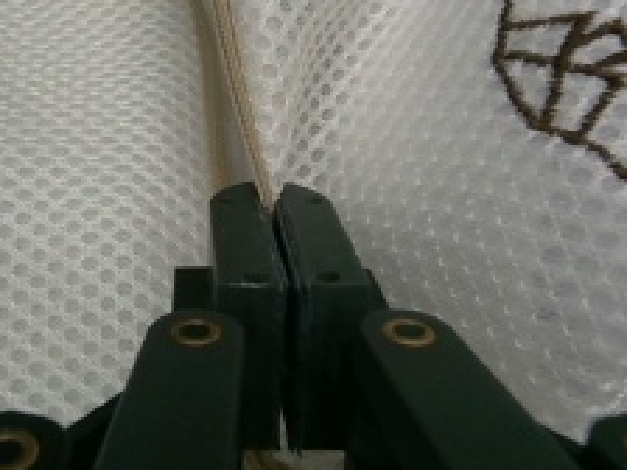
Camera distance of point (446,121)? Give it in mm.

115 mm.

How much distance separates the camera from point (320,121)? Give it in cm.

11.9 cm.

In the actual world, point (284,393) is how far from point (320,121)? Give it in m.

0.056 m.

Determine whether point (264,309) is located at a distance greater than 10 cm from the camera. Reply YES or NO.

NO.

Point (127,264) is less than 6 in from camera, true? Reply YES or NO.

YES.

